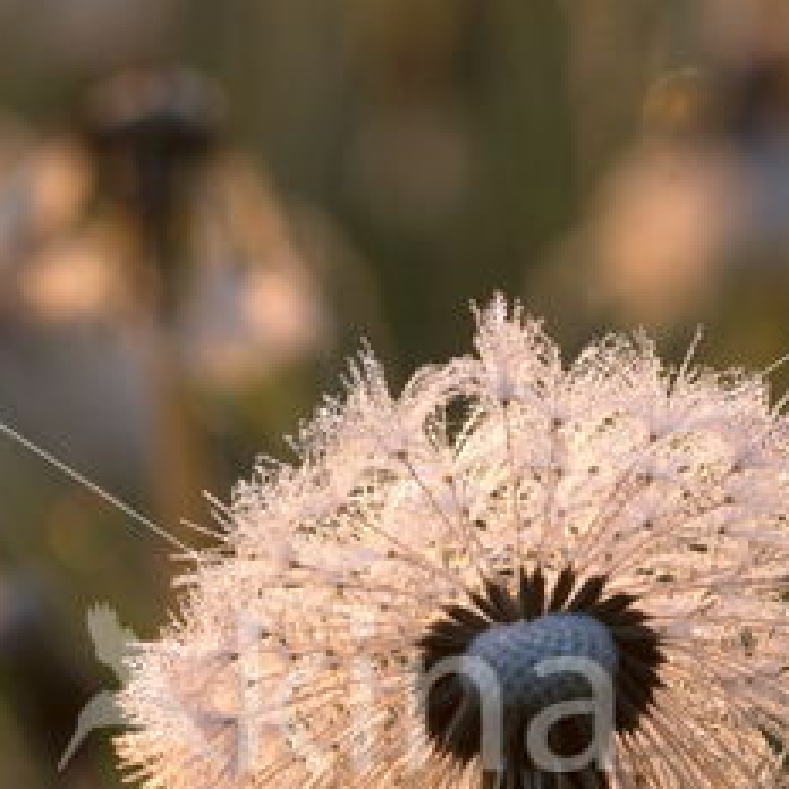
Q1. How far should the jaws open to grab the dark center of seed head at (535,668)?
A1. Around 1.3 centimeters, I'd say.

